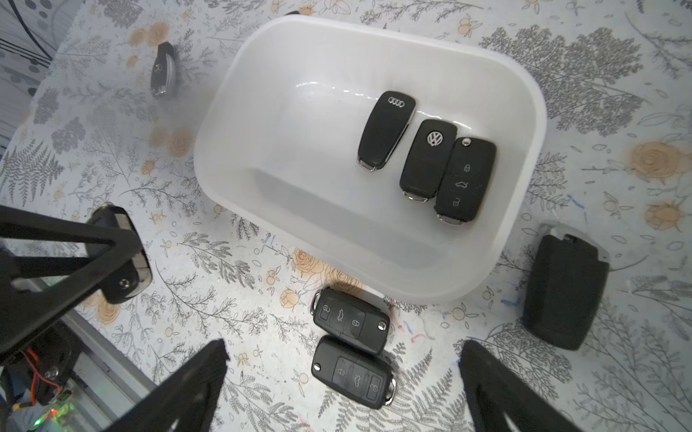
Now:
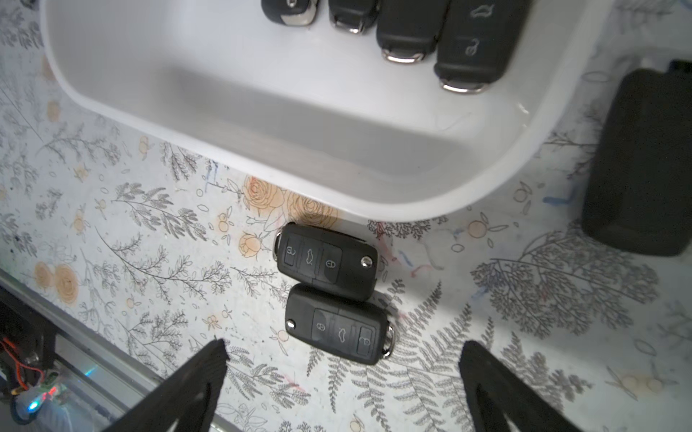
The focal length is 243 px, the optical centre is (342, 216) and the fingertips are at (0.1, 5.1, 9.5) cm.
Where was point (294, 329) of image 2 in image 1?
[319, 372]
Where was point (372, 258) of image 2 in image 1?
[386, 323]
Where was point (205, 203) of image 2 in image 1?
[259, 260]
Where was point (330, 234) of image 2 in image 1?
[356, 300]
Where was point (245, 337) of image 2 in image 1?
[269, 376]
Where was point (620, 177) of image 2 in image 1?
[541, 295]
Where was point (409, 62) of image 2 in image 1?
[418, 202]
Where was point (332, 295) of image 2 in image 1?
[353, 347]
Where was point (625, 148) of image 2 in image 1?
[543, 278]
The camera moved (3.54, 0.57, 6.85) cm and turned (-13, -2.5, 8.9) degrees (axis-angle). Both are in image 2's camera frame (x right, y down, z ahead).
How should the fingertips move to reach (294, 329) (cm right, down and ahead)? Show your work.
Match in image 1: (319, 372)
Lens distortion: small
With the camera's turn undone = (319, 372) rotated by (13, 2.5, -8.9) degrees = (349, 304)
Disparity in x = 349 - 294 = 55 px
Pixels from centre = 349 - 342 = 7 px
Depth = (focal length * move right - pixels from centre * move ahead) / disparity = (243 * 3.54 - 7 * 6.85) / 55 = (860.22 - 47.95) / 55 = 812.27 / 55 = 14.8 cm
Right of the camera ~ -2.9 cm
Down from the camera ~ 6.5 cm
Offset = (right, down, depth) - fingertips = (-2.9, 6.5, 14.8) - (0.1, 5.1, 9.5) = (-3.0, 1.4, 5.3) cm
Between the fingers? no
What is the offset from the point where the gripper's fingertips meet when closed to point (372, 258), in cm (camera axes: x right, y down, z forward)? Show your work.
Match in image 1: (386, 323)
Lens distortion: small
With the camera's turn undone = (386, 323) rotated by (13, 2.5, -8.9) degrees = (405, 255)
Disparity in x = 405 - 372 = 33 px
Pixels from centre = 405 - 342 = 63 px
Depth = (focal length * move right - pixels from centre * move ahead) / disparity = (243 * 3.54 - 63 * 6.85) / 33 = (860.22 - 431.55) / 33 = 428.67 / 33 = 13.0 cm
Right of the camera = (x - centre x) * depth / focal length = (372 - 342) * 13.0 / 243 = 1.6 cm
Down from the camera = (y - centre y) * depth / focal length = (258 - 216) * 13.0 / 243 = 2.2 cm
Offset = (right, down, depth) - fingertips = (1.6, 2.2, 13.0) - (0.1, 5.1, 9.5) = (1.5, -2.9, 3.5) cm
Between the fingers? no
